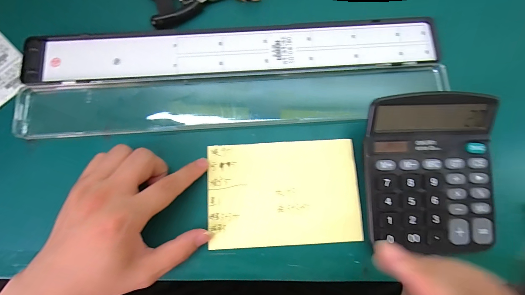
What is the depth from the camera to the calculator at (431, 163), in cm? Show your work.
Edges: (430, 91), (430, 254)
Actual span parallel to the image plane ≈ 15.1 cm
Apparent span = 254 − 91 = 163 px
Focal length ≈ 250 px
Distance from the camera = focal length × actual span ÷ apparent span = 250 × 15.1 ÷ 163 = 23.2 cm
